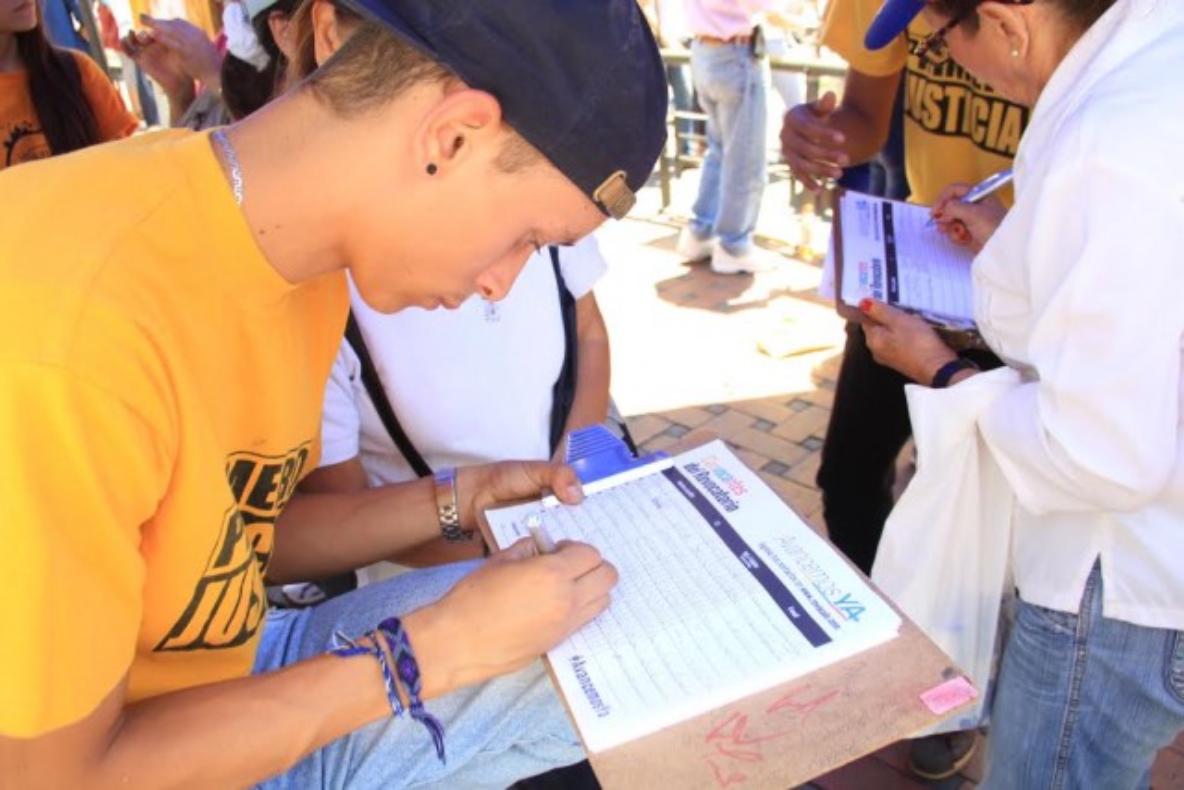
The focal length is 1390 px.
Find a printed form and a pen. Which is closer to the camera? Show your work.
Printed form: pixel (698, 596), depth ≈ 110.4 cm
Pen: pixel (983, 189), depth ≈ 150.9 cm
Comparison: 110.4 < 150.9
Closer to the camera: printed form
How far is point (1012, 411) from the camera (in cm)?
122.3
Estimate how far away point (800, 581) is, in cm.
110.8
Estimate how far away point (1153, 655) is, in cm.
121.9
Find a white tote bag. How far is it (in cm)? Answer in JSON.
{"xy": [953, 535], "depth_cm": 133.9}
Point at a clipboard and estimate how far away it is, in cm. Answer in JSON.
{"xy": [853, 315], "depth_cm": 143.1}
